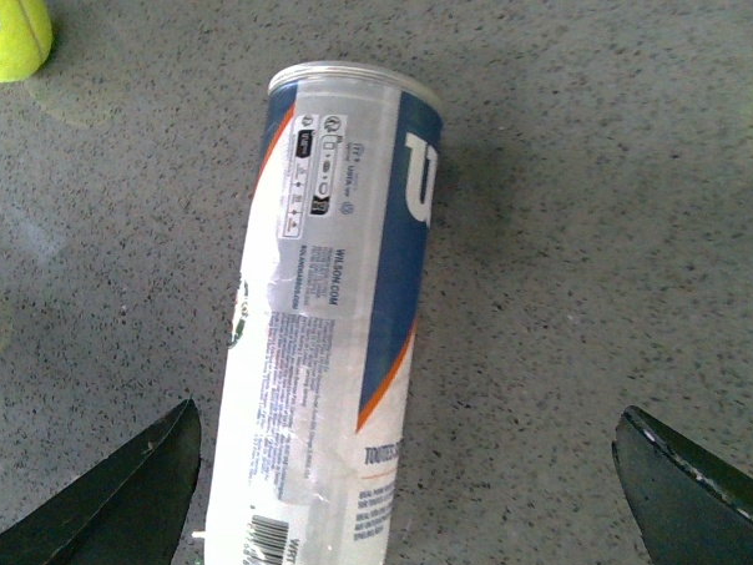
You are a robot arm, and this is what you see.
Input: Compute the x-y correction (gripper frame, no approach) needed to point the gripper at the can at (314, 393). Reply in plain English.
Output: It's 23 millimeters left and 45 millimeters down in the gripper's frame.
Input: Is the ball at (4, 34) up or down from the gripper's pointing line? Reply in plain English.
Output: Shift up.
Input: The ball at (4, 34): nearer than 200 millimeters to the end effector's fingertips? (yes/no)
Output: No.
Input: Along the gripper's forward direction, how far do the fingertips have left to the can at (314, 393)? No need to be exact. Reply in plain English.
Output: Roughly 60 millimeters ahead of the tips.
